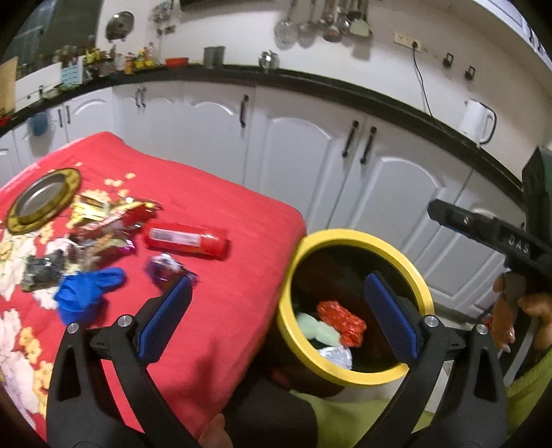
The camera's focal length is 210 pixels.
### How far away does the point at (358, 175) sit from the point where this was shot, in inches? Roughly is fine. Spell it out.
twenty-six inches

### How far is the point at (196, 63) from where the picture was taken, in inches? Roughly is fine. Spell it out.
forty-one inches

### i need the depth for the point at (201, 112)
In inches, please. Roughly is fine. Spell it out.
thirty-one inches

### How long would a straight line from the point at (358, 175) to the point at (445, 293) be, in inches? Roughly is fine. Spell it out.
twenty-seven inches

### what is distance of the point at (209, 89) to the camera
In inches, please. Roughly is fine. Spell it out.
twenty-eight inches

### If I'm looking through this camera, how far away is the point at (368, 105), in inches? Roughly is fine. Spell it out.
twenty inches

